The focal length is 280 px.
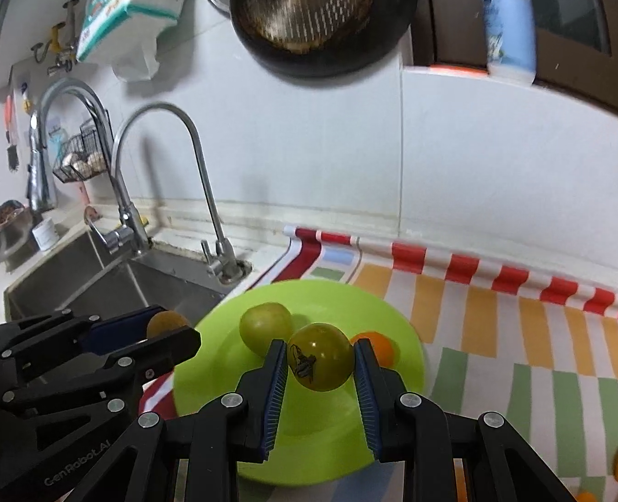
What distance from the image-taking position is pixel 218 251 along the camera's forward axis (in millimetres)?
383

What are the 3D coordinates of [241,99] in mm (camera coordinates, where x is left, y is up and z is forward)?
(98, 217, 356)

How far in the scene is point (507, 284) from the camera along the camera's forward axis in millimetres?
283

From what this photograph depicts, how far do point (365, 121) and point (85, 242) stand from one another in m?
0.830

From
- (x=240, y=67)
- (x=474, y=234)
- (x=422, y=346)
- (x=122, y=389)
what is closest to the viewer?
(x=122, y=389)

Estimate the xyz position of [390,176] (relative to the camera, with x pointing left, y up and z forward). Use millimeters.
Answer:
(-97, 90, 322)

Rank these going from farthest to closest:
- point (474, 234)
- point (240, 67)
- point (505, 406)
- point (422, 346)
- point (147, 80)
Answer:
point (147, 80) → point (240, 67) → point (474, 234) → point (422, 346) → point (505, 406)

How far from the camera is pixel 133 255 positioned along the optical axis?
521mm

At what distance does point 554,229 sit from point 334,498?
1.166ft

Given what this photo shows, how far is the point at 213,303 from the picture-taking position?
0.368 meters

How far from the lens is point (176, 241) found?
51.2 cm

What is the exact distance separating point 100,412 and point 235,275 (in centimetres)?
33.9

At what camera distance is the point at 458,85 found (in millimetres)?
228

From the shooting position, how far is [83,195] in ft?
2.581

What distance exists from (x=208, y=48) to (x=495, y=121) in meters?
0.396

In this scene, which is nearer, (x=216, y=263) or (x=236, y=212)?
(x=216, y=263)

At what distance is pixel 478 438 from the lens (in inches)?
2.17

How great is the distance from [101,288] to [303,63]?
0.510 metres

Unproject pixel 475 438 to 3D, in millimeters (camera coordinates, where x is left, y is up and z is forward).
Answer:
(-47, -52, 56)

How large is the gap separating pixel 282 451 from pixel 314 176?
0.321m

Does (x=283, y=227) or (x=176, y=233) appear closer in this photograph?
(x=283, y=227)

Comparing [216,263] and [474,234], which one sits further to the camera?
[216,263]

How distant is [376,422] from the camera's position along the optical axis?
2.77 inches
